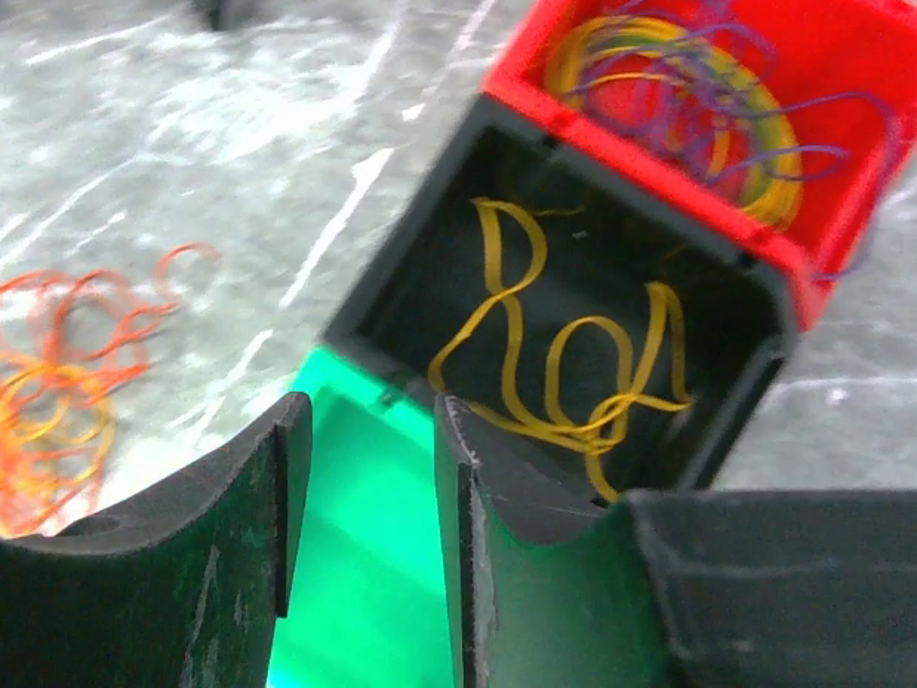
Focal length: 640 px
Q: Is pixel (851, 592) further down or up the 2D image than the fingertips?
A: Down
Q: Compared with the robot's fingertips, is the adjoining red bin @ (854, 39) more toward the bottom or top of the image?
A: Top
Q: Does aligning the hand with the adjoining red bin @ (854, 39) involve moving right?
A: Yes
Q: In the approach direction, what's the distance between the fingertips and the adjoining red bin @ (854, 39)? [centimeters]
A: Approx. 19.1 cm
